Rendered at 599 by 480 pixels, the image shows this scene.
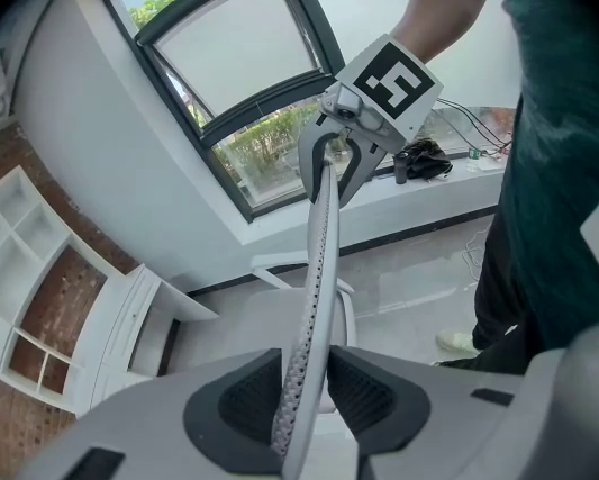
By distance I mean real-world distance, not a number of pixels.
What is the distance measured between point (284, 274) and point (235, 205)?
2.136ft

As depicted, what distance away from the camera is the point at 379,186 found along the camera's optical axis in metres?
1.005

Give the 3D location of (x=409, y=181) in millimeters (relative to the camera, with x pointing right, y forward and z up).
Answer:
(681, 935, 379)

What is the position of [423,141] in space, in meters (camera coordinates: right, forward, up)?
(0.796, 0.895, 0.667)

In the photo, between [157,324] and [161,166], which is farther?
[157,324]

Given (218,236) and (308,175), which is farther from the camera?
(218,236)

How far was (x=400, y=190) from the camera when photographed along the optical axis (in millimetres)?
907

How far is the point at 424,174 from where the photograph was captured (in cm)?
88.2

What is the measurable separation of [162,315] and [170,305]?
28.4cm

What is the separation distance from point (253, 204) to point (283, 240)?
1.509 ft

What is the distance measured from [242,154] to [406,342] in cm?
150.3

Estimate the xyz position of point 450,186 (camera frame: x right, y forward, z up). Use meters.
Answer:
(0.910, 0.820, 0.354)

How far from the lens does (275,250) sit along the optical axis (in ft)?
3.866

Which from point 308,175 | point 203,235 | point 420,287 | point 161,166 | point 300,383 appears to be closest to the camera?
point 300,383

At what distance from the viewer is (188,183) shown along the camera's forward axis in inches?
32.35

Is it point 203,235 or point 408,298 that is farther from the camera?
point 203,235

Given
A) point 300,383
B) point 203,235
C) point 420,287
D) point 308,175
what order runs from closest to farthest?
1. point 300,383
2. point 308,175
3. point 420,287
4. point 203,235

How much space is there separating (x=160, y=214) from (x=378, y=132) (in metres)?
1.265

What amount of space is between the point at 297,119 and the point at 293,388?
3.904ft

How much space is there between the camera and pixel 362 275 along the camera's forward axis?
105.0 cm

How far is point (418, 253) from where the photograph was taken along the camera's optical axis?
99.6 centimetres

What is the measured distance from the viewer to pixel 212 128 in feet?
2.857

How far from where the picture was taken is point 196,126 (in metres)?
0.853
